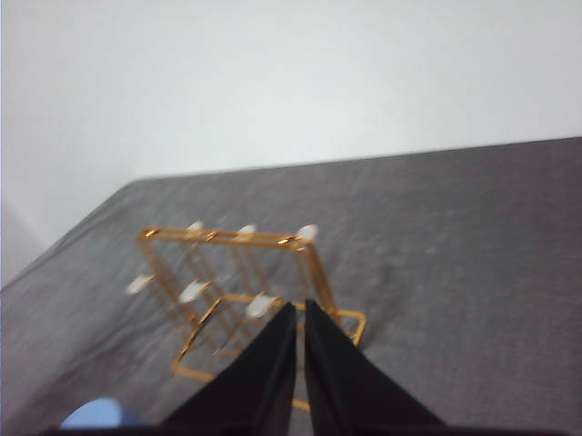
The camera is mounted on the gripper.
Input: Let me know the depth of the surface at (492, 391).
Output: 38.2 cm
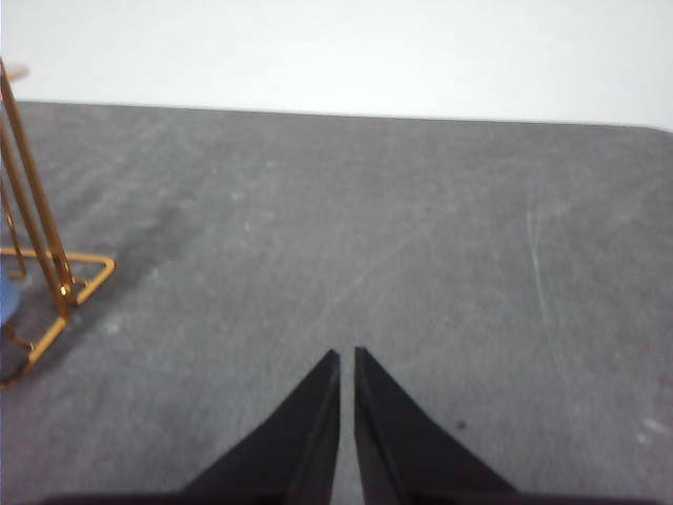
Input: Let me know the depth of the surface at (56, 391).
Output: 26.0 cm
